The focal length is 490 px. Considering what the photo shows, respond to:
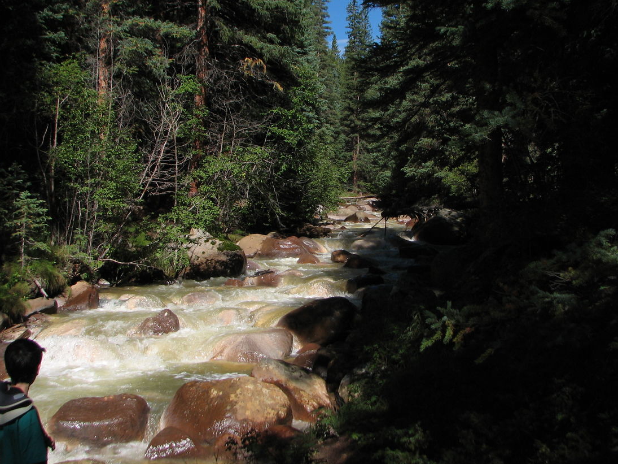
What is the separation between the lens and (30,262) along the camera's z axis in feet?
33.8

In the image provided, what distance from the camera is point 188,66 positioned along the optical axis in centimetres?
1665

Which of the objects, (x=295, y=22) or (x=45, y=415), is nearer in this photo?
(x=45, y=415)

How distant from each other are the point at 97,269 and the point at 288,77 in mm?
10071

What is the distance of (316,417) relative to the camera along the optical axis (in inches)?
236

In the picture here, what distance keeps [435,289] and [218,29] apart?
38.4 feet

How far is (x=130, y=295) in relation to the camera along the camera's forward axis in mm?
11043

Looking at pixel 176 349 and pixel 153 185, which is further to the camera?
pixel 153 185

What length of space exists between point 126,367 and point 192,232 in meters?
4.97

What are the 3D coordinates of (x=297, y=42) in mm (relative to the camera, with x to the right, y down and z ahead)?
(-463, -7371, 19011)

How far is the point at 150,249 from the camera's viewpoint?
40.7 ft

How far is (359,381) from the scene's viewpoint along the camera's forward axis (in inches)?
240

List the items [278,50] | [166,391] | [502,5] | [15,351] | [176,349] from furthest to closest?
[278,50]
[176,349]
[166,391]
[502,5]
[15,351]

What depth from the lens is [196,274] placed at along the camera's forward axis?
530 inches

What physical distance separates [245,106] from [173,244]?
6.05m

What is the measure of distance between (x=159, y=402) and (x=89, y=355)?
2.17m

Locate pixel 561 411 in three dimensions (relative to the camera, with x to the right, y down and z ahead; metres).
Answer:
(1.80, 1.27, 3.57)

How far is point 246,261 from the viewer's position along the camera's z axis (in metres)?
14.4

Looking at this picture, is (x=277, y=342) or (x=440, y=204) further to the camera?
(x=440, y=204)

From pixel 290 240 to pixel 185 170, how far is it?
4.63m

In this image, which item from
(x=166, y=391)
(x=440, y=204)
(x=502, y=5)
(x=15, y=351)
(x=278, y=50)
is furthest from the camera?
(x=278, y=50)

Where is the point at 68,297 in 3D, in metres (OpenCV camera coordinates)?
(-5.23, 1.42, 10.82)

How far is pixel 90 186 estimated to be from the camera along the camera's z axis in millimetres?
11508
